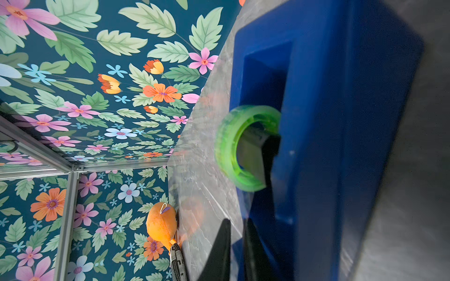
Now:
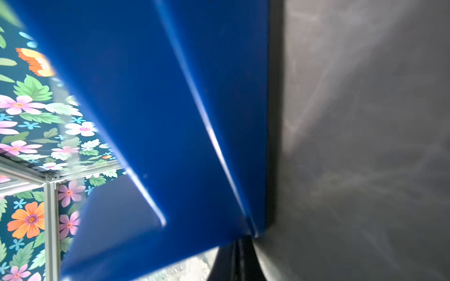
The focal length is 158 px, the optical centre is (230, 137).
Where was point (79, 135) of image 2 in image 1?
[114, 137]
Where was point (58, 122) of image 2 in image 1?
[102, 126]
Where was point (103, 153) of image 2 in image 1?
[126, 154]
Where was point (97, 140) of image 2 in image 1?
[126, 143]
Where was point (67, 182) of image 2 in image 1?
[89, 173]
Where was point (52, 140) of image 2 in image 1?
[91, 138]
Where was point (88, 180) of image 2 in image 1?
[106, 174]
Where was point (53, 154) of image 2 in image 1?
[86, 149]
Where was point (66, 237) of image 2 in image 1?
[78, 226]
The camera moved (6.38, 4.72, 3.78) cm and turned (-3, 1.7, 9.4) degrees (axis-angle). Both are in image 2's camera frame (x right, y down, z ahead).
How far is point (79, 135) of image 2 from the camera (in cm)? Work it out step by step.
Same point in image 1: (114, 137)
Lens distortion: small
Corrected for the turn = (114, 137) rotated by (3, -1.7, -9.4) degrees = (108, 148)
Parallax in x = 108 - 79 = 29 px
Pixels from centre = 108 - 230 = -122 px
Depth = (focal length * move right - pixels from centre * move ahead) / parallax = (158 * 6.38 - (-122) * 3.78) / 29 = (1008.04 - (-461.16)) / 29 = 1469.2 / 29 = 50.7 cm
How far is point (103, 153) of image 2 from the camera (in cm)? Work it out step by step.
Same point in image 1: (126, 154)
Lens distortion: small
Corrected for the turn = (126, 154) rotated by (3, -1.7, -9.4) degrees = (124, 163)
Parallax in x = 124 - 103 = 21 px
Pixels from centre = 124 - 230 = -106 px
Depth = (focal length * move right - pixels from centre * move ahead) / parallax = (158 * 6.38 - (-106) * 3.78) / 21 = (1008.04 - (-400.68)) / 21 = 1408.72 / 21 = 67.1 cm
